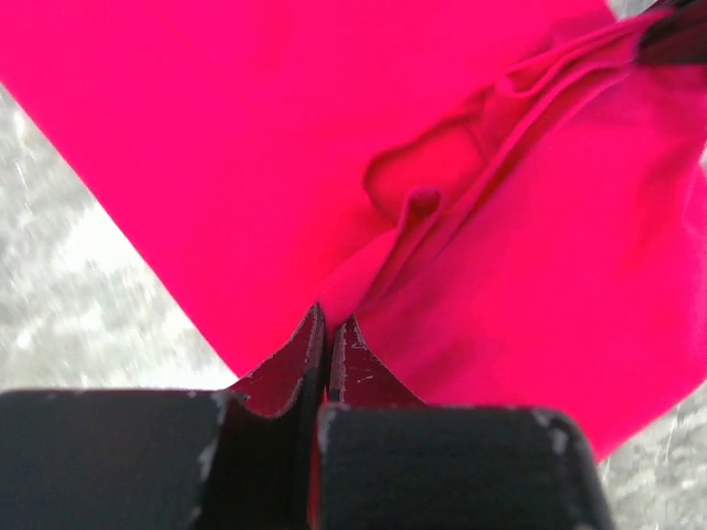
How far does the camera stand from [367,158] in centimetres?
20.1

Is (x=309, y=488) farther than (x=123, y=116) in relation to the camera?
No

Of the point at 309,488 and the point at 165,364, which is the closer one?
the point at 309,488

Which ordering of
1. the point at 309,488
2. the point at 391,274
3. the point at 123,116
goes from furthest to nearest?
the point at 123,116 > the point at 391,274 > the point at 309,488

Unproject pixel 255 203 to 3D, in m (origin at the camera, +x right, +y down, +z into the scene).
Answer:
(-0.044, -0.029, 0.199)

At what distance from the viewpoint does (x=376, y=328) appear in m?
0.195

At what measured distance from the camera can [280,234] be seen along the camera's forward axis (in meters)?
0.200

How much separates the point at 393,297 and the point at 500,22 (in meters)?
0.139

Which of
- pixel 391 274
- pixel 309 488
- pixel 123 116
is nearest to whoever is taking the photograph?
pixel 309 488

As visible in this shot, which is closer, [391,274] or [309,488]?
[309,488]

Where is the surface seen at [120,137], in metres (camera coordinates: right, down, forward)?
(-0.103, -0.058, 0.192)

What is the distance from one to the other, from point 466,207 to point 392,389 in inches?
4.58

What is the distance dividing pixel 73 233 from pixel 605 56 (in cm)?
23.4

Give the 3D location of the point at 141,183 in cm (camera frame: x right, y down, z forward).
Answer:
(-9.4, -3.8, 19.3)

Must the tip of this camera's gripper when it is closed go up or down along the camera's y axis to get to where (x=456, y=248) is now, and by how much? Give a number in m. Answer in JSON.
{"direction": "up", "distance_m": 0.027}

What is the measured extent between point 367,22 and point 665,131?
0.150m

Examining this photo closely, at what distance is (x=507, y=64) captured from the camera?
0.201 meters

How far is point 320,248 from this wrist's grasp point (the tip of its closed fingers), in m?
0.059

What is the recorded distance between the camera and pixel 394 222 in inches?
7.99

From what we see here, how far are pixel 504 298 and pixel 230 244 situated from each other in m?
0.132

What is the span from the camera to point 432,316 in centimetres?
20.2

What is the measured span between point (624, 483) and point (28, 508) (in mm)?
299

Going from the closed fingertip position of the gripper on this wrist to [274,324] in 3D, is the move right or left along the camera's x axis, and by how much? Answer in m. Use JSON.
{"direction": "left", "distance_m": 0.030}

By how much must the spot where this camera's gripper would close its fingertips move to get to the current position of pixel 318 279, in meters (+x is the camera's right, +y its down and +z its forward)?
(-0.010, -0.012, 0.052)

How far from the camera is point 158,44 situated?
0.192m

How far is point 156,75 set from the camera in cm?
19.3

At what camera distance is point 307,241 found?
201 mm
